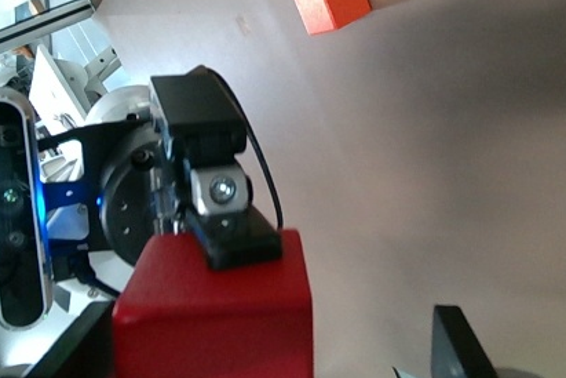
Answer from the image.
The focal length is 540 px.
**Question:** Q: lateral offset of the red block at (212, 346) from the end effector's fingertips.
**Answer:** left by 0.6 inches

